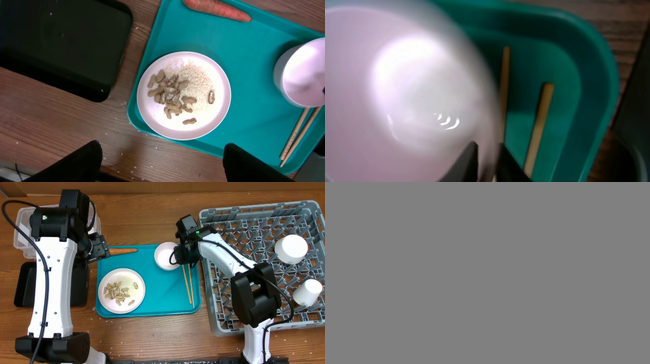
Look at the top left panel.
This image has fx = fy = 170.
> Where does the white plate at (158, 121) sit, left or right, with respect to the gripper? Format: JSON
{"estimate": "left"}
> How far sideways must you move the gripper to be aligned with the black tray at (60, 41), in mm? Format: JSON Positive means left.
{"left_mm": 203}
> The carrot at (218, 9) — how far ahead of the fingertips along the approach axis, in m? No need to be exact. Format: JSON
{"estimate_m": 0.24}
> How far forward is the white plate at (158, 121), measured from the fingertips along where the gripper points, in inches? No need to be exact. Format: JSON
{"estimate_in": 9}
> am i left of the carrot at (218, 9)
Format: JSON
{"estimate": true}
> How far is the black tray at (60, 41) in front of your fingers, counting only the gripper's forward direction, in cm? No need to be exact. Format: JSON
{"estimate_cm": 26}
